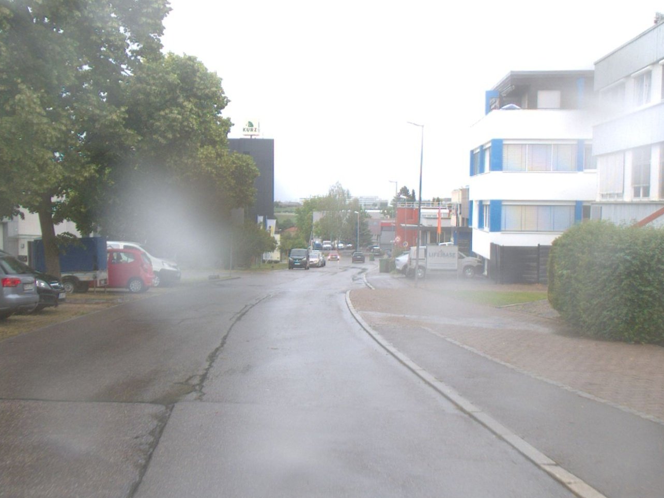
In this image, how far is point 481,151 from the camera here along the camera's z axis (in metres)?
51.8

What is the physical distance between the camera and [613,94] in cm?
490

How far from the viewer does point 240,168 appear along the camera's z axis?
3853 cm

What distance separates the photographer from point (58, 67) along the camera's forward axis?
13.7m

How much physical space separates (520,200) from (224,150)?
18.0 meters

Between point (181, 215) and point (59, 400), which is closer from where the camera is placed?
point (59, 400)

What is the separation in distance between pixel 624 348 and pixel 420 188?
79.7ft

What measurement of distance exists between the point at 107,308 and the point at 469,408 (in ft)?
52.2

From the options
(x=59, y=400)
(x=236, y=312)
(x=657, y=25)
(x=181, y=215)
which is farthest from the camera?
(x=181, y=215)

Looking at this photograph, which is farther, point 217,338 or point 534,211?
point 534,211

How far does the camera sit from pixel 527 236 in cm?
4674

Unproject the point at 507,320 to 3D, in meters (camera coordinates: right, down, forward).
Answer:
(4.08, 1.58, 19.60)

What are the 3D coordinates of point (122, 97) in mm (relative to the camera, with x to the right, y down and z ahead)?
(-6533, -4502, 25841)

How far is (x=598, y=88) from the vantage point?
494 cm

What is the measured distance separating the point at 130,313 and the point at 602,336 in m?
11.4

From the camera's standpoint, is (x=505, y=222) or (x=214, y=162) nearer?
(x=214, y=162)

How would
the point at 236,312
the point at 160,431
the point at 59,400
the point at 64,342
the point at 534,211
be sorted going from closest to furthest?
the point at 160,431 → the point at 59,400 → the point at 64,342 → the point at 236,312 → the point at 534,211

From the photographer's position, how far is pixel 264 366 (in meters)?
11.8

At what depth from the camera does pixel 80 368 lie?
1115 cm

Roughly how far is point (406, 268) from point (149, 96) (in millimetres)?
28669

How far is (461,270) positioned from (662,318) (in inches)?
1267

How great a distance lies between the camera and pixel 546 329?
17721 millimetres

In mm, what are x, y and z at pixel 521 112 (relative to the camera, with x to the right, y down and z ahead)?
(10422, -7172, 46397)
